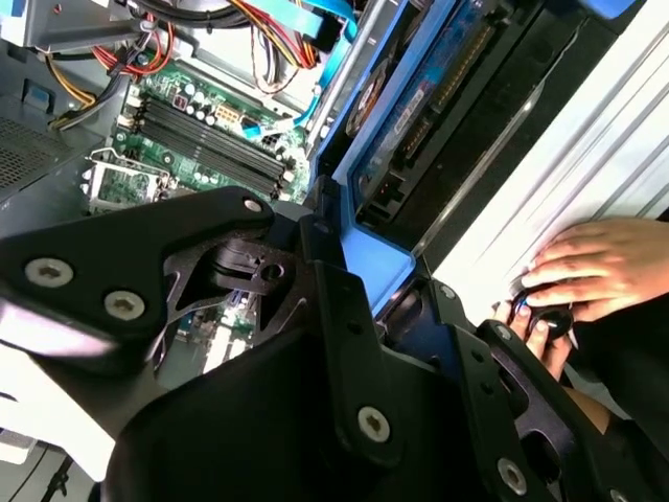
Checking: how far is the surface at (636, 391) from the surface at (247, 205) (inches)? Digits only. 25.9
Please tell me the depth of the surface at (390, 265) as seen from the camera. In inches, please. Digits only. 5.3
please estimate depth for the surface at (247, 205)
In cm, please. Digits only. 10.8
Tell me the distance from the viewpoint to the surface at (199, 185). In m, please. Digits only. 0.391
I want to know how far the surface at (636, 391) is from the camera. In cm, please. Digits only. 55.6
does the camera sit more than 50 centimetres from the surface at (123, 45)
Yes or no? No
